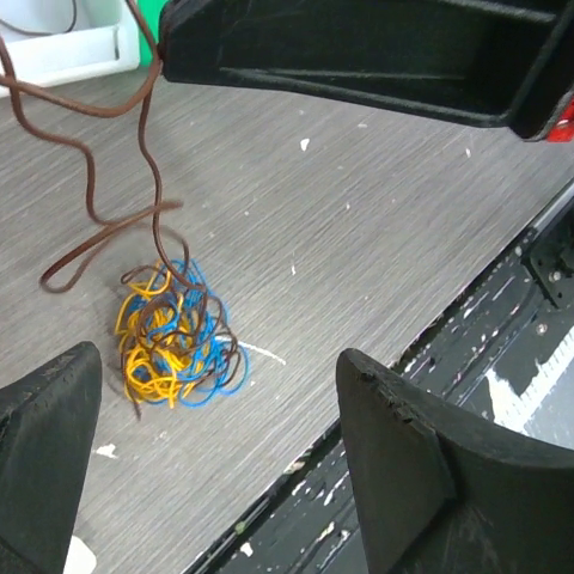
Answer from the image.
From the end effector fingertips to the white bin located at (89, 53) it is 26 centimeters.
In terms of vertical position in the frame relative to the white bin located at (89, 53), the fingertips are further down.
